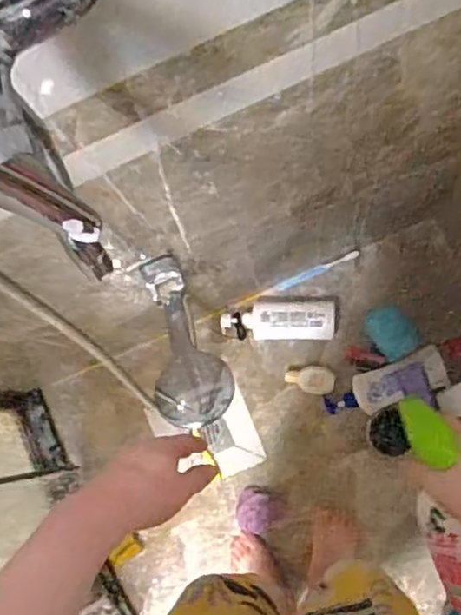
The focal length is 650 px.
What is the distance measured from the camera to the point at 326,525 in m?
1.305

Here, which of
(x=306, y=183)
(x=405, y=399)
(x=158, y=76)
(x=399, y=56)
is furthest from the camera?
(x=405, y=399)

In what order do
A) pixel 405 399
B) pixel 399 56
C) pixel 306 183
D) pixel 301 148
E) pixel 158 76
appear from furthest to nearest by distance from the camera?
pixel 405 399, pixel 306 183, pixel 301 148, pixel 399 56, pixel 158 76

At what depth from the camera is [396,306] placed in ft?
4.489

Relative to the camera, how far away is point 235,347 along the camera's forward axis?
1.434 meters

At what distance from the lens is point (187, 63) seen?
550 millimetres

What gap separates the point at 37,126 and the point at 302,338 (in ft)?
3.256

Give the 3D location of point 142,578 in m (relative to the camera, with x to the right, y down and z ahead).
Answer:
(-0.194, 0.602, 1.366)

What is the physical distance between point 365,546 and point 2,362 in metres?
0.835

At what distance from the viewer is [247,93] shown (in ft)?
2.088

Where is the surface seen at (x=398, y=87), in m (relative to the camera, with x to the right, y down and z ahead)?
(0.185, -0.235, 0.743)

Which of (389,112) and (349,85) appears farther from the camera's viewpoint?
(389,112)

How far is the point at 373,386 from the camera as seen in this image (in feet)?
4.411

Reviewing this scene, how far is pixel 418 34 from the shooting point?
658 mm

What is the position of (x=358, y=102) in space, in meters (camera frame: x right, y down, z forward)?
(0.142, -0.217, 0.739)

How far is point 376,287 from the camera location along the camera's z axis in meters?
1.391

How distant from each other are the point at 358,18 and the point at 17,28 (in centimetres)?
34.6

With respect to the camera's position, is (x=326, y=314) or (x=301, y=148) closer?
(x=301, y=148)

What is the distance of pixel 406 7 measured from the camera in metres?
0.606

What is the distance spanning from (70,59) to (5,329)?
63.7 centimetres

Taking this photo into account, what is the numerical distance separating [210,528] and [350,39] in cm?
107.8

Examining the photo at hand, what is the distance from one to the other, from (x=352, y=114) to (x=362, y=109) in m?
0.012

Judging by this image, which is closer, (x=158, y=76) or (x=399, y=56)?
(x=158, y=76)
